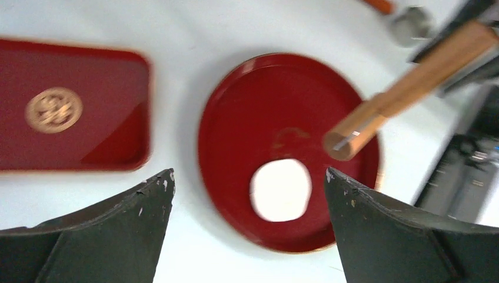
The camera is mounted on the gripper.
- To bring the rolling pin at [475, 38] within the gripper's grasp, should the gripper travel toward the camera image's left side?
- no
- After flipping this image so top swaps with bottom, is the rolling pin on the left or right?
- right
